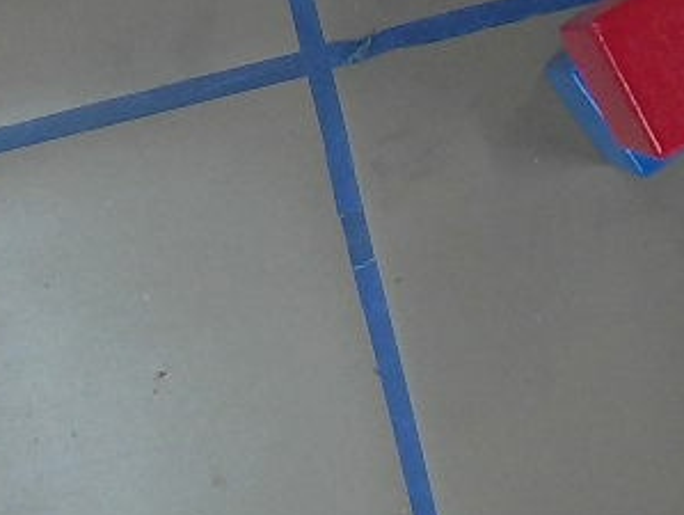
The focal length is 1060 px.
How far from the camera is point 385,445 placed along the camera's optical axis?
0.45m

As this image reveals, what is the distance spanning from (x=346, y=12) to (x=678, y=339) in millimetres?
191

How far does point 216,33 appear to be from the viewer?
420 millimetres

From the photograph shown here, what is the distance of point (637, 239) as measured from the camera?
434 millimetres

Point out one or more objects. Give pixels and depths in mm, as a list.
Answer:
- red block (680, 51): 332 mm

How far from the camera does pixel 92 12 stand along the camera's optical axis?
1.373 feet

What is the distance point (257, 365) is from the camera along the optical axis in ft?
1.45

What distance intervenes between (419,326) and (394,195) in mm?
55

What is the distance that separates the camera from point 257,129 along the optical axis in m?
0.43

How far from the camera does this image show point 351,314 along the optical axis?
44.0 cm

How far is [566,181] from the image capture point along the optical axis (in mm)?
430

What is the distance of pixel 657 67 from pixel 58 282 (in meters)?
0.25

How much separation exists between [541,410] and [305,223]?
12.7 cm

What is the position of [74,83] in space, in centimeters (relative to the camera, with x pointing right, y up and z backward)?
(-10.6, 6.9, -42.3)

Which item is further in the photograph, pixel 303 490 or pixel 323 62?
pixel 303 490

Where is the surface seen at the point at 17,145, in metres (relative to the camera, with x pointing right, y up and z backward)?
(-0.130, 0.045, -0.427)

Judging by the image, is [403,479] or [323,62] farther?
[403,479]

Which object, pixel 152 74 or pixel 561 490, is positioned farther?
pixel 561 490
